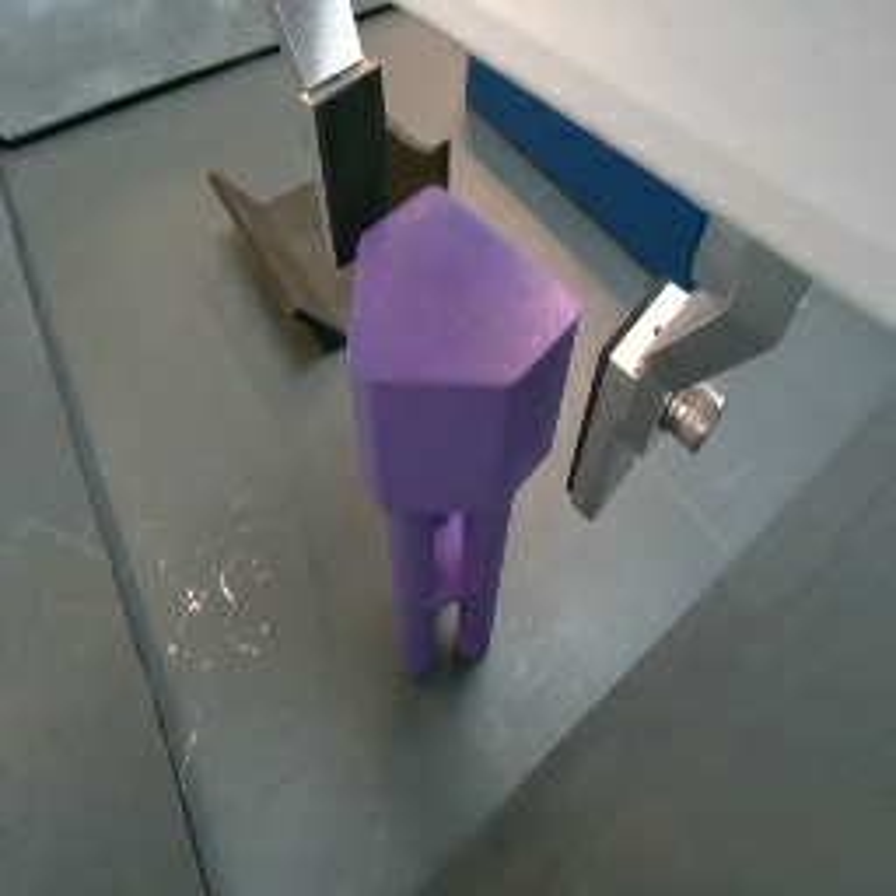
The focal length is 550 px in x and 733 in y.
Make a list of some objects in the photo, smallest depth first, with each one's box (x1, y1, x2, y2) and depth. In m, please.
purple plastic object: [346, 189, 578, 676]; 0.123 m
blue box: [466, 60, 707, 290]; 0.342 m
brown metal bracket: [210, 122, 452, 350]; 0.368 m

